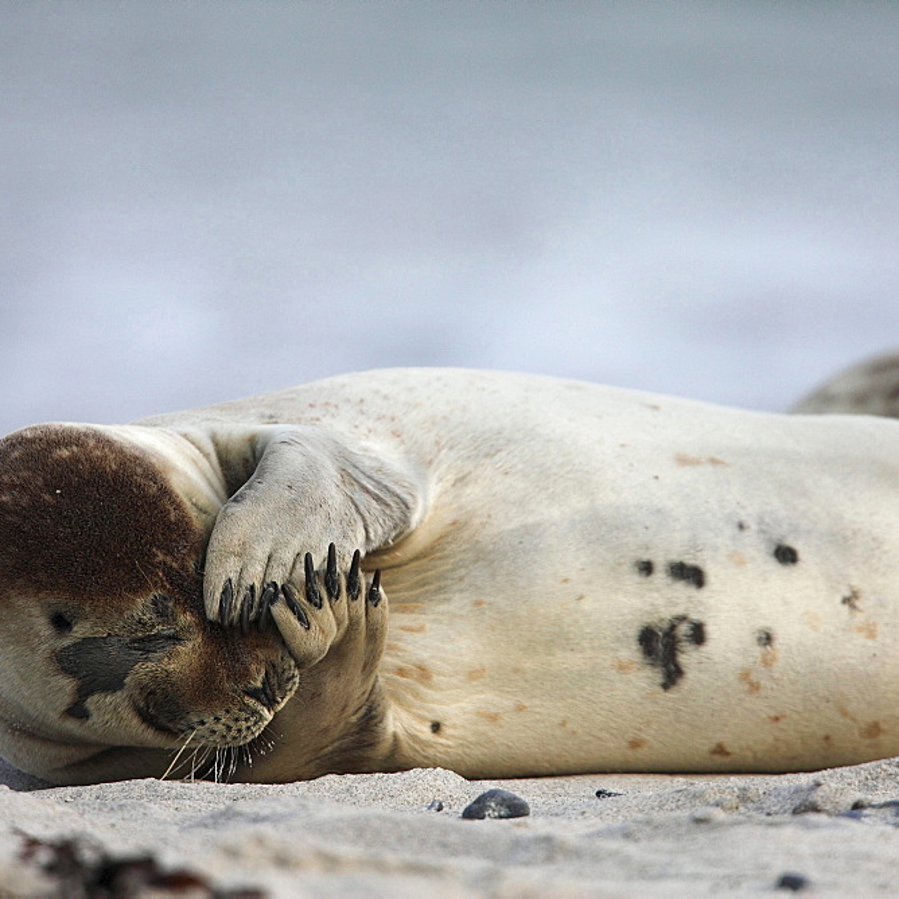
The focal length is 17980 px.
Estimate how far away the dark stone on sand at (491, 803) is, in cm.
1095.4
